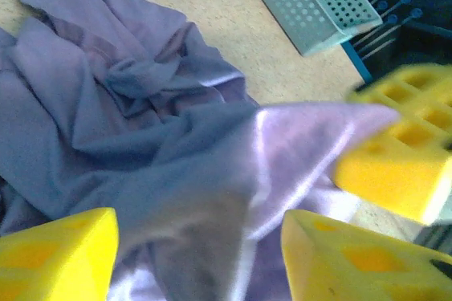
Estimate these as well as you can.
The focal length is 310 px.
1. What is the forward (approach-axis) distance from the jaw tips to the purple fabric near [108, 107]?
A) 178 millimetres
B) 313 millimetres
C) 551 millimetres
A
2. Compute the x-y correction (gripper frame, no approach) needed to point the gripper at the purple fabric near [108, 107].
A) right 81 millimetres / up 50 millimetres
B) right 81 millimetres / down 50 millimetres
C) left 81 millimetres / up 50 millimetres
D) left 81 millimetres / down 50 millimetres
D
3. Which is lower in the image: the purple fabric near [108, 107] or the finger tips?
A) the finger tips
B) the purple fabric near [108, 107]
A
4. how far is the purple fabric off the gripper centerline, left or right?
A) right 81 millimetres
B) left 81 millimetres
B
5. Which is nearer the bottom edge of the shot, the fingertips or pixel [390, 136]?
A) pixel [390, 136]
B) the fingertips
B
